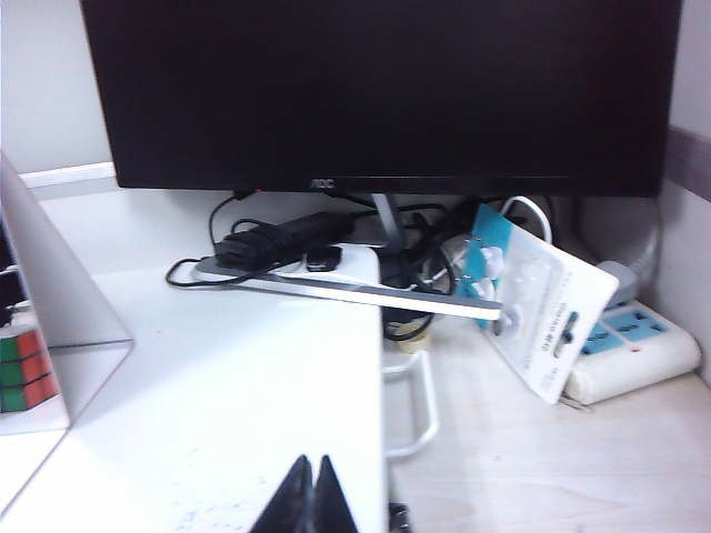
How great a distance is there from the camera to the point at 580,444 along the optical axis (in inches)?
12.99

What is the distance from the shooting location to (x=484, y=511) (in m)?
0.294

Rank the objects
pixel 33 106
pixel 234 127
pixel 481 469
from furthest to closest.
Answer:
pixel 33 106 → pixel 234 127 → pixel 481 469

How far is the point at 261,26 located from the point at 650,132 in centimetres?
32.0

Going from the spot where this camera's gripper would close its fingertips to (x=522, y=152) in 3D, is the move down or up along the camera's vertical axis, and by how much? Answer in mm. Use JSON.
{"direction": "up", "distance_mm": 123}

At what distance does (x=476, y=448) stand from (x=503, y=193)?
196 mm

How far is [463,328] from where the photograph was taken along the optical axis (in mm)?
473

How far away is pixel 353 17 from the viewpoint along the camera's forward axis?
1.319 feet

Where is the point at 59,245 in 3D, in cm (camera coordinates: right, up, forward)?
(-20.9, 1.3, 35.1)

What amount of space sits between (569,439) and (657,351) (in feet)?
0.314

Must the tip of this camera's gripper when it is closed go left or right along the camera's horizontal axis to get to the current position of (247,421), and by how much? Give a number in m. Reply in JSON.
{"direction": "left", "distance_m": 0.062}

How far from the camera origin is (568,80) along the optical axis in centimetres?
35.6

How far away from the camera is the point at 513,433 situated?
0.347 metres

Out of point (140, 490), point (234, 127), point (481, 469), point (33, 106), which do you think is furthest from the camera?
point (33, 106)

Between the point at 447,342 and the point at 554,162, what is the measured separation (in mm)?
178

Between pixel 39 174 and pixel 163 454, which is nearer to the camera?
pixel 163 454

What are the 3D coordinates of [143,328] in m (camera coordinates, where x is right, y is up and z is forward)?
(-0.194, -0.056, 0.451)

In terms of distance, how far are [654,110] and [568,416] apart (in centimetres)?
21.8

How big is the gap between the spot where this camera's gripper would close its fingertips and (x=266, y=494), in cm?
18.9

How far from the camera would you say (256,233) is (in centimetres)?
53.1

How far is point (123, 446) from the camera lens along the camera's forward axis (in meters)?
0.310

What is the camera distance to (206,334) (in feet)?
1.384

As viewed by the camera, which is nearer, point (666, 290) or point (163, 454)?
point (163, 454)

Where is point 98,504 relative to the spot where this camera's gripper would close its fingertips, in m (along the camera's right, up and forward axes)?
(-0.132, -0.091, 0.175)

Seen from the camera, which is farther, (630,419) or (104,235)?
(104,235)

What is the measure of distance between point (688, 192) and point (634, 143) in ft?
0.203

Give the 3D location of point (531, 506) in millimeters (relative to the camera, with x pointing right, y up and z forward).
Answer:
(98, -139, 292)
